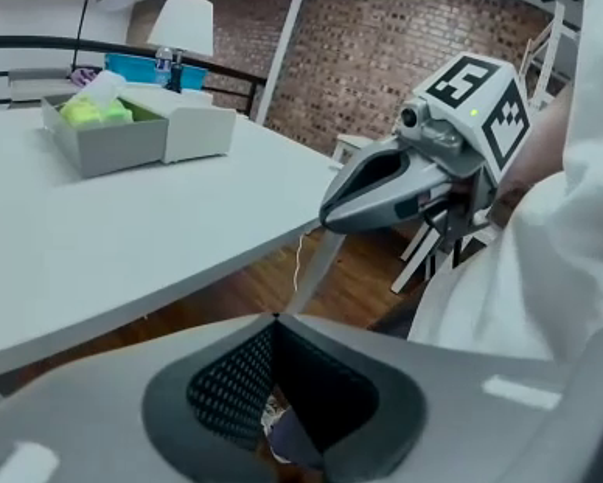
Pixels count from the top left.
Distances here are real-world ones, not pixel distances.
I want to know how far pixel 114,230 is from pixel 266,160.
12.8 in
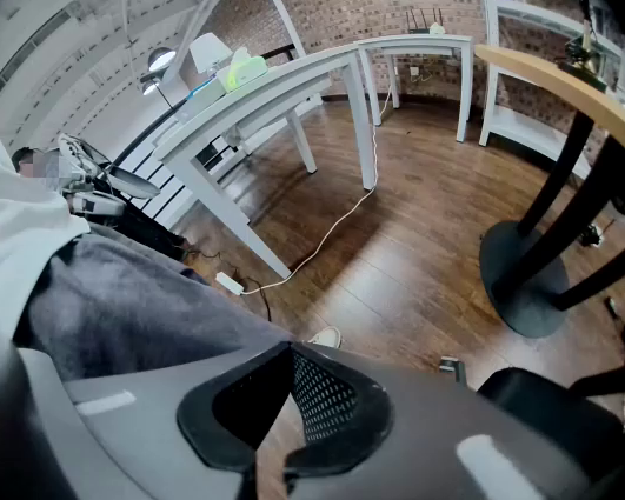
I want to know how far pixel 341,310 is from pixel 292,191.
36.1 in
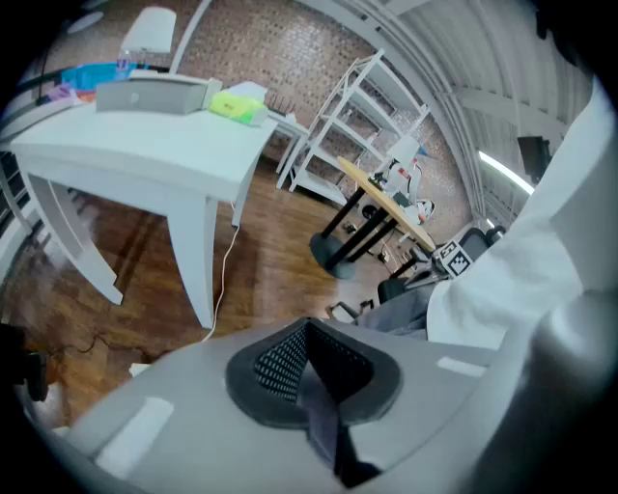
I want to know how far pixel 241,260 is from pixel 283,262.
11.9 in
